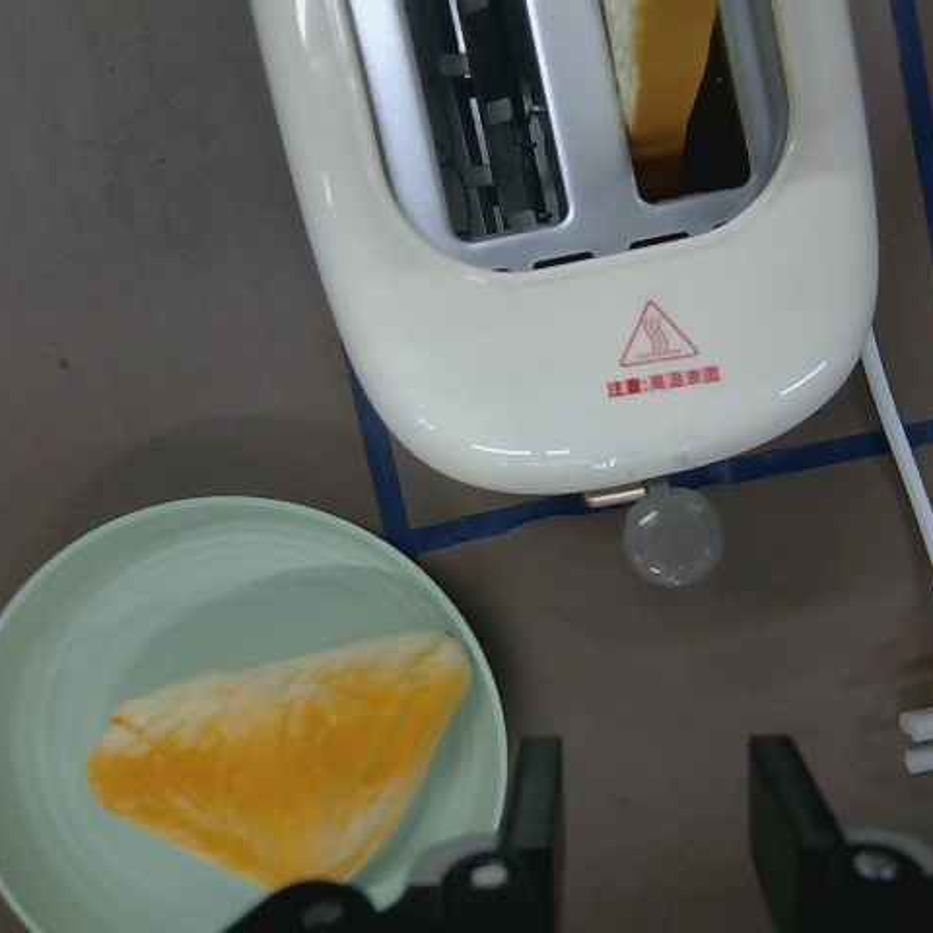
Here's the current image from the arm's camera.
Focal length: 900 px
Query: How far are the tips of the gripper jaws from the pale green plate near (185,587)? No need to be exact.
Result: ~10 inches
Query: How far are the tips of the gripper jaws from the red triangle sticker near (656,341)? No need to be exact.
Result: ~4 inches
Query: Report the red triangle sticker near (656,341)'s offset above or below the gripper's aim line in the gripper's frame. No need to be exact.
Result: up 3 inches
